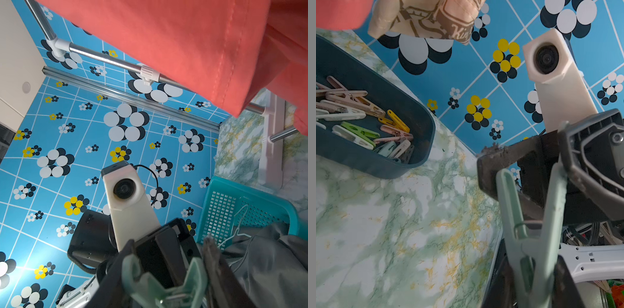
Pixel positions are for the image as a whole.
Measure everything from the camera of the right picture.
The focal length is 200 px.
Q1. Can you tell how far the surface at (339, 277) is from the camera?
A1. 309 mm

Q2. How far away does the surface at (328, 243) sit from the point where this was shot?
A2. 323 mm

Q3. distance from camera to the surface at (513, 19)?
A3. 486 mm

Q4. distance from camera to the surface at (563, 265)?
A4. 70 mm

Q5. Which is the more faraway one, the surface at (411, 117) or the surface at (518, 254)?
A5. the surface at (411, 117)

